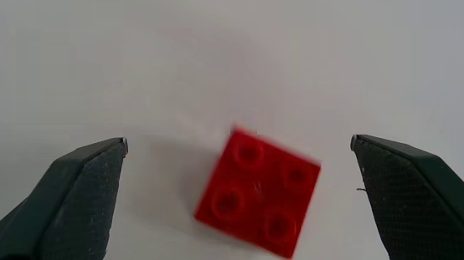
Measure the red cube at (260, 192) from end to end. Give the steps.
True size ≈ 3.1 cm
Edge pixels: (214, 173), (305, 212)
Apparent size = √((305 − 214)² + (212 − 173)²) = 99 px
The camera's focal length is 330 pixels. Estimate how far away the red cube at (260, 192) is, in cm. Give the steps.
Depth = focal length × true size / apparent size = 330 × 3.1 / 99 = 10.3 cm
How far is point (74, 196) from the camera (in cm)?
6.7
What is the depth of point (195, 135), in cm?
13.8
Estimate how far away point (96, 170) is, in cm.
8.1
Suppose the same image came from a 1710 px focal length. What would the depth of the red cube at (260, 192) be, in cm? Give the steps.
Depth = focal length × true size / apparent size = 1710 × 3.1 / 99 = 53.5 cm
